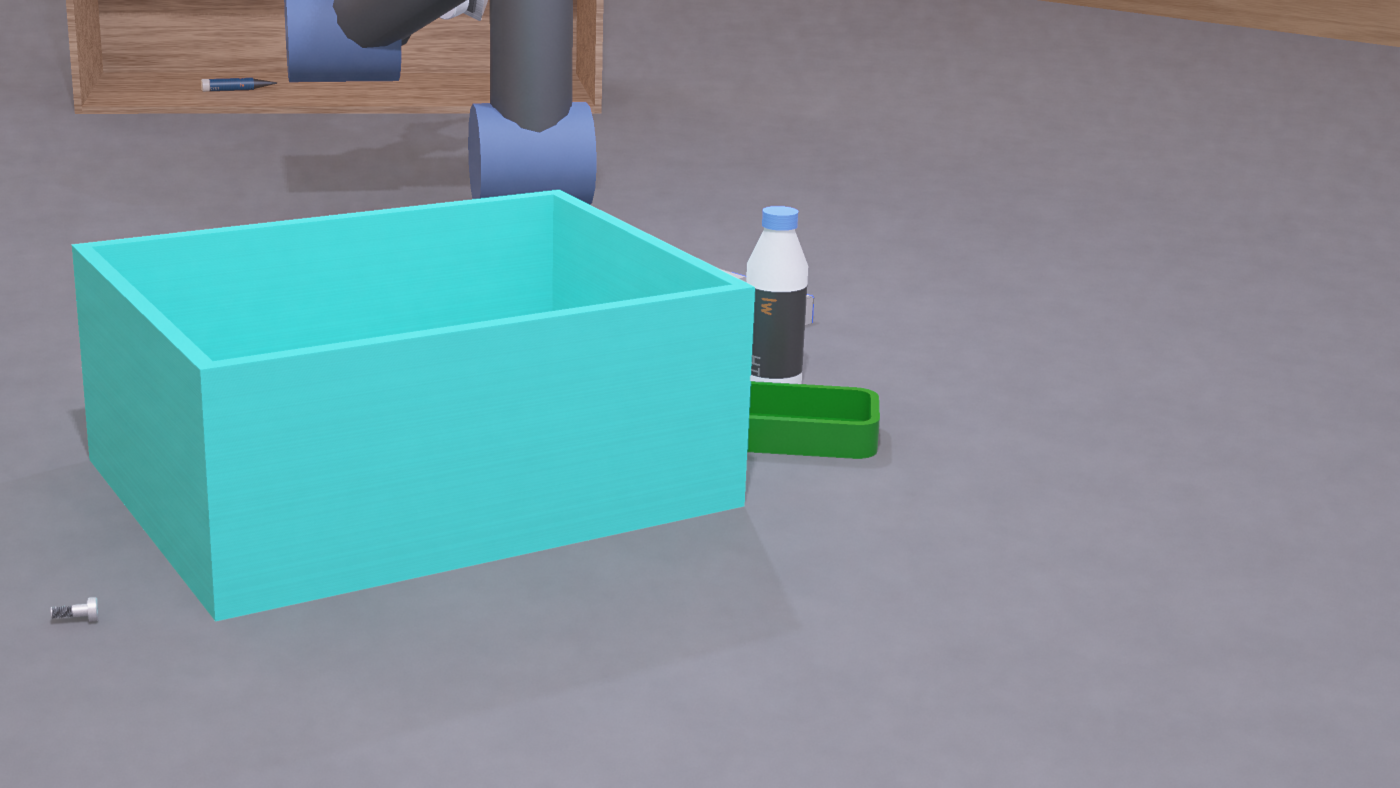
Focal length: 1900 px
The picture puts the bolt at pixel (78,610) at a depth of 1.19 meters.
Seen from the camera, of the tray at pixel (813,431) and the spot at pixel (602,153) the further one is the spot at pixel (602,153).
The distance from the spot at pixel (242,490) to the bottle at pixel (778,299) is 0.56 meters.
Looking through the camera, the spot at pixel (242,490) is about 1.19 meters away.
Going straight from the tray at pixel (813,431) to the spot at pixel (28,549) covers 0.59 meters.
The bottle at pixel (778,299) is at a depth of 1.60 meters.
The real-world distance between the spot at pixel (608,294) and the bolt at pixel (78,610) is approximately 0.50 meters.
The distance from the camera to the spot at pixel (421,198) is 2.21 meters.
